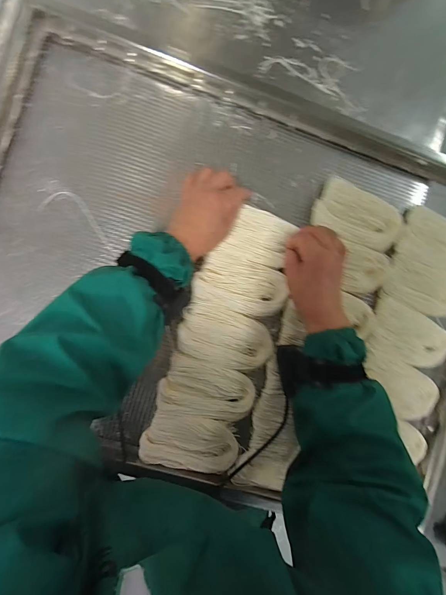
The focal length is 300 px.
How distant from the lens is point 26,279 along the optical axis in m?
0.422

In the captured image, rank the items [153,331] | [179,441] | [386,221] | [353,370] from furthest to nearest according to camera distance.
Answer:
[386,221], [179,441], [353,370], [153,331]

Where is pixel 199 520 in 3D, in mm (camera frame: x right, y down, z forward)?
(-27, 251, 335)

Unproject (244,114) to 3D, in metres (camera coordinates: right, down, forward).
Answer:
(0.032, -0.284, 0.476)

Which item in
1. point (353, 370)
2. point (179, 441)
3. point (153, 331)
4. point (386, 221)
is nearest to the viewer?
point (153, 331)

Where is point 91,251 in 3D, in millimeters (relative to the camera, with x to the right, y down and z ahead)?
(-197, -67, 439)

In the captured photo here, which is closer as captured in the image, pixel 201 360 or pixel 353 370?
pixel 353 370

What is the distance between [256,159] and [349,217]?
0.559 ft

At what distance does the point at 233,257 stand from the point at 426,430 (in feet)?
1.409

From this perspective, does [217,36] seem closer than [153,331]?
No

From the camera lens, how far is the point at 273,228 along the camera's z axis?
1.508 ft

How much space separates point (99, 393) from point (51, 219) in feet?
0.948

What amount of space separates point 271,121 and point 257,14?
0.169 meters

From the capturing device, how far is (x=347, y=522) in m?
0.306

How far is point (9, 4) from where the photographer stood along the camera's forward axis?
0.413m

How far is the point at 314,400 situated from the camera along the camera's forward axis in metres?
0.388

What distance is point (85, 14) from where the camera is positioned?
435mm

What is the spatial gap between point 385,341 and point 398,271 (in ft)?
0.371

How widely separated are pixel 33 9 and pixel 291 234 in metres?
0.482

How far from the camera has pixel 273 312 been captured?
46.8cm

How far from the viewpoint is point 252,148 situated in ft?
1.571

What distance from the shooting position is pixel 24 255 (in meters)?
0.420

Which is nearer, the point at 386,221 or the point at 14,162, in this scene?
the point at 14,162
